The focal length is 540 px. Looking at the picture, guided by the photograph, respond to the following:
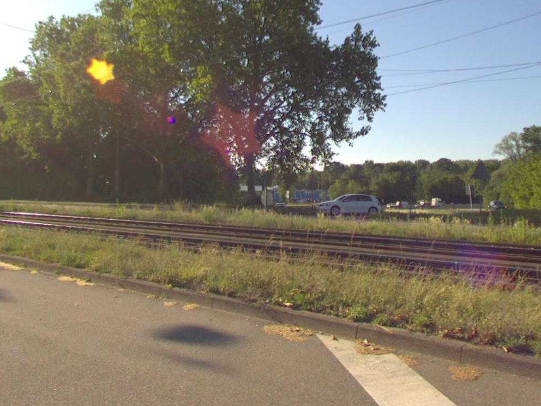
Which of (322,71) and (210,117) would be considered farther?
(210,117)

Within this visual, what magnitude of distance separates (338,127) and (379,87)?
462 centimetres

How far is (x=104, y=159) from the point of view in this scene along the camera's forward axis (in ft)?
191

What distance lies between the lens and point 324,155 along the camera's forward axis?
43.9 meters

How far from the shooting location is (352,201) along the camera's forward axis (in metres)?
35.1

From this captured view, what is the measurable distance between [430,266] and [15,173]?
6417 cm

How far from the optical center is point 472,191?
46.2m

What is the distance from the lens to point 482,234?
13.7 metres

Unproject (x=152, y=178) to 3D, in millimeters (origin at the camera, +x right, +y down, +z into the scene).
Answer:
(-12172, -2550, 56768)

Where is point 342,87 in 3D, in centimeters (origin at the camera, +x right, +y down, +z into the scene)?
(470, -730, 3498)

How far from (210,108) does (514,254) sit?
80.9 ft

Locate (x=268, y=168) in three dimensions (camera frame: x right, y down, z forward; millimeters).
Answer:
(-175, -2595, 41839)

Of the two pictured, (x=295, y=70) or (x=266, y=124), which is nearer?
(x=295, y=70)

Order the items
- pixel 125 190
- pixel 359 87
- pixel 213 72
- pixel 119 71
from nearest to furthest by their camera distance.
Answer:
pixel 213 72 < pixel 359 87 < pixel 119 71 < pixel 125 190

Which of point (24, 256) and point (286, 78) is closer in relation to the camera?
point (24, 256)

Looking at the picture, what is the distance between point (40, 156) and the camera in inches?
2249

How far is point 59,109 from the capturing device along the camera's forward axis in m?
41.0

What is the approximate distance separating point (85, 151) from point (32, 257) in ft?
160

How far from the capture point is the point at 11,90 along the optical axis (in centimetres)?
5169

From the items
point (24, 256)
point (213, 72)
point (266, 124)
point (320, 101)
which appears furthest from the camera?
point (266, 124)

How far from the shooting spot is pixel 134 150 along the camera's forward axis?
54.4 meters

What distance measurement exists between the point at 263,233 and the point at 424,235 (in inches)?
187

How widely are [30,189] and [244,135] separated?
33467 millimetres
